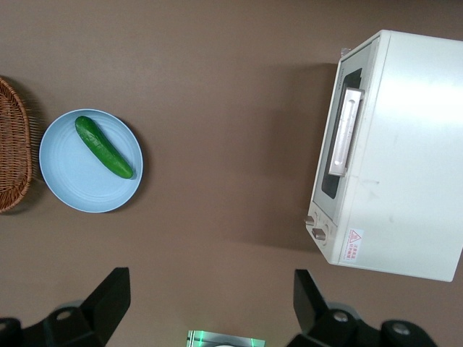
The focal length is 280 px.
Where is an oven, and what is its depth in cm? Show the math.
Pixel: (412, 152)
Edge pixels: (378, 271), (414, 35)
Apparent size = √((414 - 378)² + (271 - 35)²) = 239 px
Actual size ≈ 35.4 cm
Distance = focal length × actual size / apparent size = 280 × 35.4 / 239 = 41.5 cm
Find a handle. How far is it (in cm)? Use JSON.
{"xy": [345, 132], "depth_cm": 42.1}
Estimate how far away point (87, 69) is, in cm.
59.0
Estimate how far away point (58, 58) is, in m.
0.59
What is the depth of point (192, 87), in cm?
59.6
